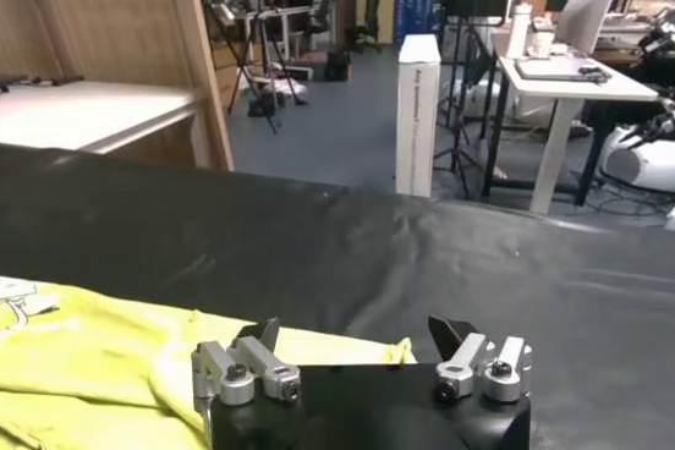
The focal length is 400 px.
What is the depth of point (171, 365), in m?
0.34
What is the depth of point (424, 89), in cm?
113.6
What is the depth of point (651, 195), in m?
2.29
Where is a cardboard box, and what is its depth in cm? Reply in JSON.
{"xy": [420, 55], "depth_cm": 118.3}
